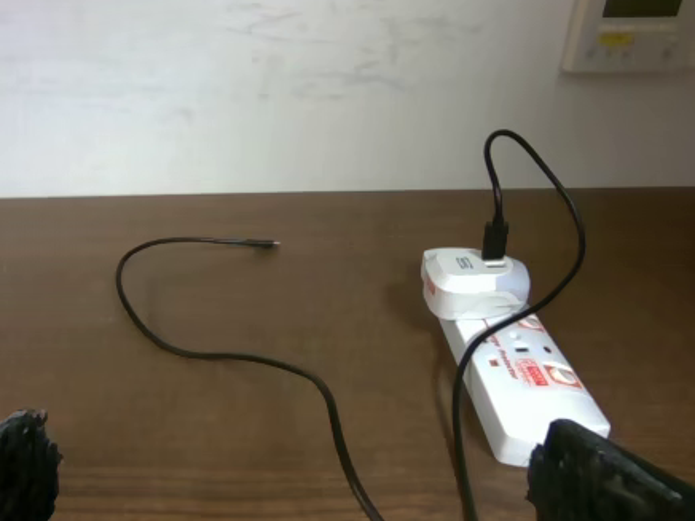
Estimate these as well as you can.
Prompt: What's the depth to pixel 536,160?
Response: 62.7 cm.

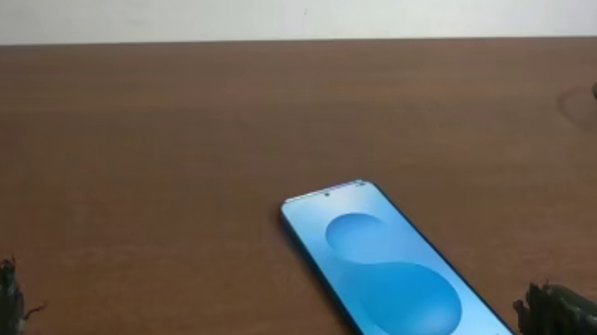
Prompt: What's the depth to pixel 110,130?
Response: 45.2 cm.

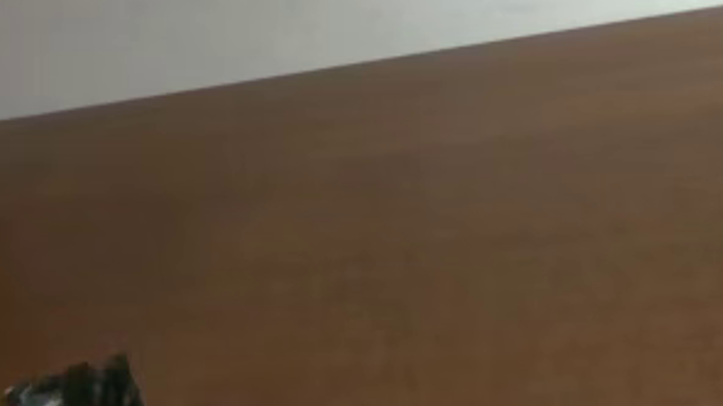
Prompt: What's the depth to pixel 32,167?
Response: 64.6 cm.

